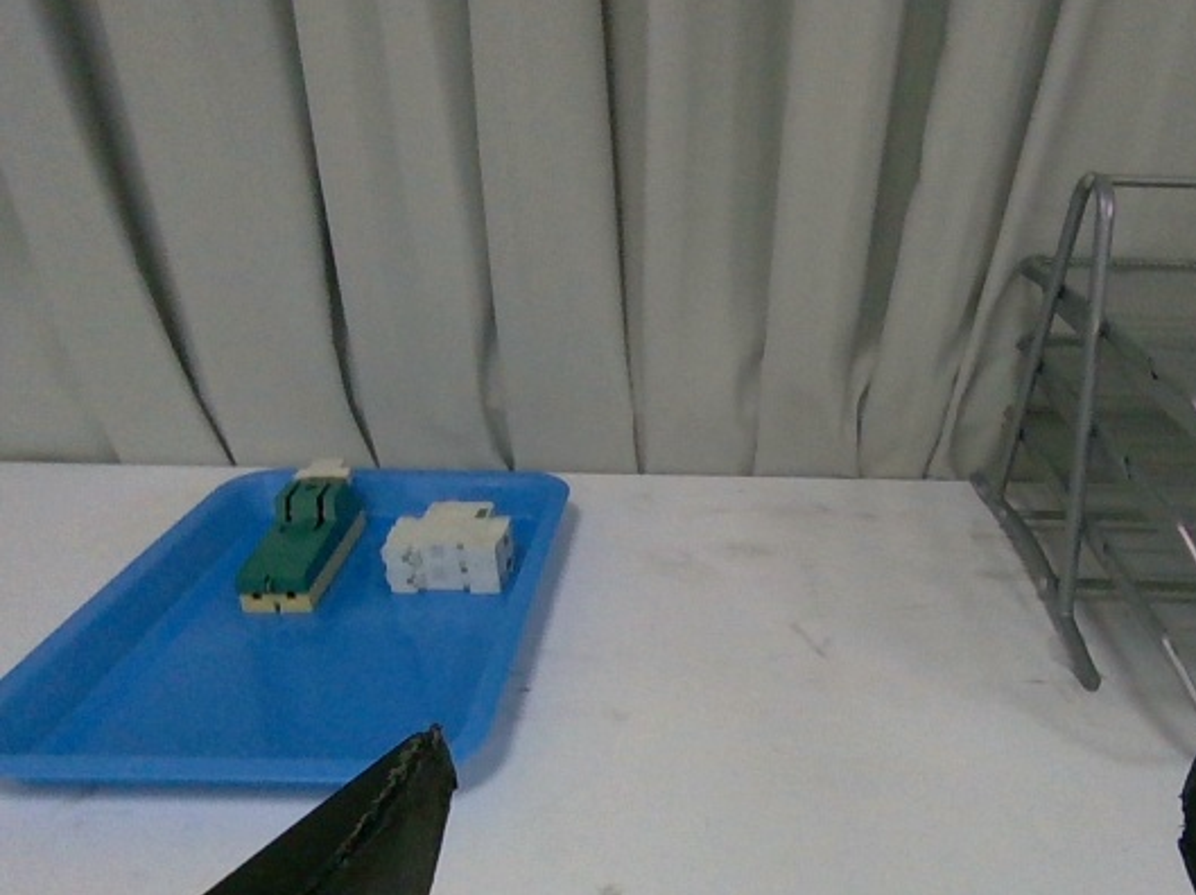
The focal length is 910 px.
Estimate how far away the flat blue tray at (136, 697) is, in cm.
51.7
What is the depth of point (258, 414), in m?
0.721
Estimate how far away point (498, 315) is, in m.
0.666
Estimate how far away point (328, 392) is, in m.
0.710
